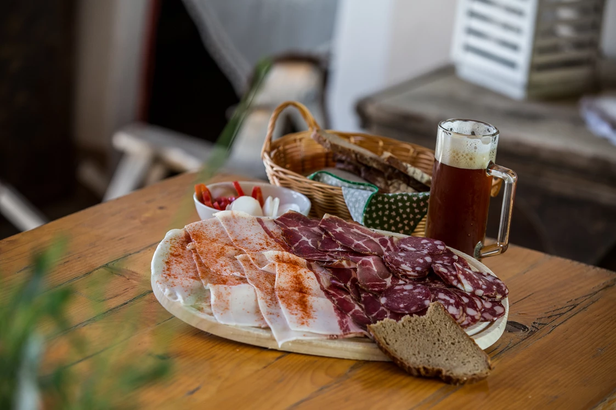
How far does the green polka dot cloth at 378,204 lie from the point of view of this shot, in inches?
The camera is 48.2 in from the green polka dot cloth at 378,204.
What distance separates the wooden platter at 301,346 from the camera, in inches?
Approximately 39.9 in.
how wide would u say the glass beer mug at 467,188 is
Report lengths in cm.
Just about 10.1 cm.
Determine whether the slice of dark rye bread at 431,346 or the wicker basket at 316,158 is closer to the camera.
Looks like the slice of dark rye bread.
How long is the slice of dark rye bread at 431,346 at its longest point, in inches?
It's 5.2 in long.
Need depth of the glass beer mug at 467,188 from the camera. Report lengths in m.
1.170 m.
